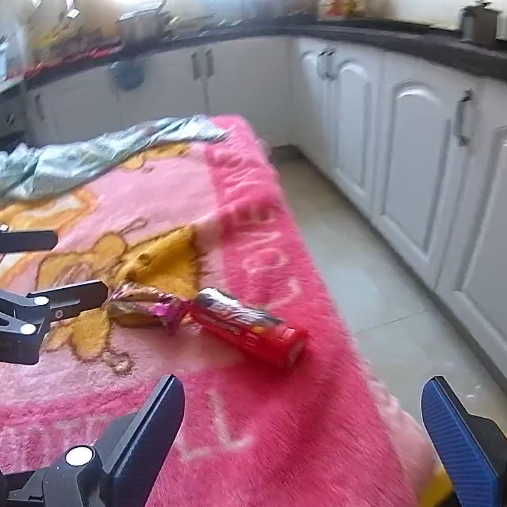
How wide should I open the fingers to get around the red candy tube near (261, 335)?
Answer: Roughly 3.0 cm.
